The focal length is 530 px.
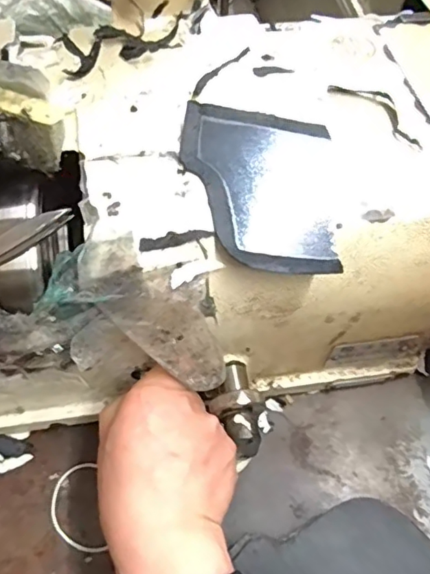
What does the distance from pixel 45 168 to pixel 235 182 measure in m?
0.111

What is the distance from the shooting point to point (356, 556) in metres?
0.312

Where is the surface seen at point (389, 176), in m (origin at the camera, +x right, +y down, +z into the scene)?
(0.101, -0.064, 0.313)

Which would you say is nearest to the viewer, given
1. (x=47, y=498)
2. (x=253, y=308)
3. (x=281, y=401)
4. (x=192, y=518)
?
(x=192, y=518)

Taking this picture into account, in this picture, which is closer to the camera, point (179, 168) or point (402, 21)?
point (179, 168)

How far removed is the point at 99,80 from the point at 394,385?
11.63 inches

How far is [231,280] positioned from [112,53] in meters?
0.191

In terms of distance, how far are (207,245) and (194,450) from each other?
0.358 feet

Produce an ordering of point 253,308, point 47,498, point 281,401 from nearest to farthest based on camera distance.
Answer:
point 253,308
point 47,498
point 281,401

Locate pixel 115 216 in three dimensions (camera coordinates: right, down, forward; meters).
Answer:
(-0.054, -0.038, 0.289)

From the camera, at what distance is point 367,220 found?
296 mm

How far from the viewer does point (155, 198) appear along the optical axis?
0.296m

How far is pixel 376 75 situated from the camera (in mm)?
364

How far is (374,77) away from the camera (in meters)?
0.363

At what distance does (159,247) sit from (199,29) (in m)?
0.189

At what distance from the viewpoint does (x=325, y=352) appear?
355 mm

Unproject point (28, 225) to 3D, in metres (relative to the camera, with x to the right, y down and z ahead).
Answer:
(-0.098, -0.032, 0.278)

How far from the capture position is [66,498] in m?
0.344

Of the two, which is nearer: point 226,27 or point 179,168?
point 179,168

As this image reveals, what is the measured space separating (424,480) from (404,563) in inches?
2.47

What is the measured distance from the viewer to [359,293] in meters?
0.307

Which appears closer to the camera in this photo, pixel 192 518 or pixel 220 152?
pixel 192 518

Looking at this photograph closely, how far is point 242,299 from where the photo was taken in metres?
0.297
